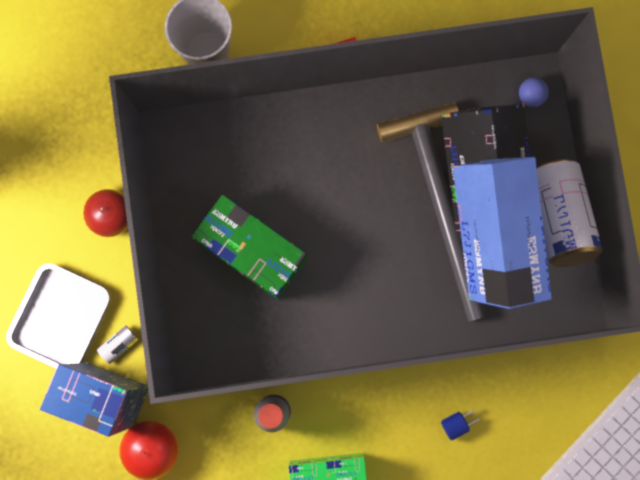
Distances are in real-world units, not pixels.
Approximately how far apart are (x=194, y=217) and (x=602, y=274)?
1.820ft

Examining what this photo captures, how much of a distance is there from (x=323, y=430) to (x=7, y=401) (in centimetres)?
42.6

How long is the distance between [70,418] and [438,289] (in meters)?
0.510

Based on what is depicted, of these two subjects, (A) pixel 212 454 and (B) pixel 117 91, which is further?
(A) pixel 212 454

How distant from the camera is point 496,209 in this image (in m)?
1.173

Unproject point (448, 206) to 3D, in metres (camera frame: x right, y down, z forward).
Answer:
(0.173, -0.045, 1.369)

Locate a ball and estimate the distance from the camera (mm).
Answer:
(533, 92), 1372 mm

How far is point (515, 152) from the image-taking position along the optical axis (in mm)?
1287

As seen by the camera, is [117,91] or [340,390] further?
[340,390]

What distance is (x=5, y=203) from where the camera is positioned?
4.585 ft

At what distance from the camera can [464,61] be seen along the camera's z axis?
1.395 metres

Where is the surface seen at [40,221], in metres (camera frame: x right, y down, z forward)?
(-0.383, -0.025, 1.395)

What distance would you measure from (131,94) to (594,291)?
0.671 m

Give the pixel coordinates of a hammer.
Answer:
(436,188)

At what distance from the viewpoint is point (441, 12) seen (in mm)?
1428

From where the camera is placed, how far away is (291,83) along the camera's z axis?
1377mm

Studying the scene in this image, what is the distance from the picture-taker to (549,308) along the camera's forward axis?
1.379 metres

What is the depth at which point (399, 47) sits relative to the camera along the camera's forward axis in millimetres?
1283
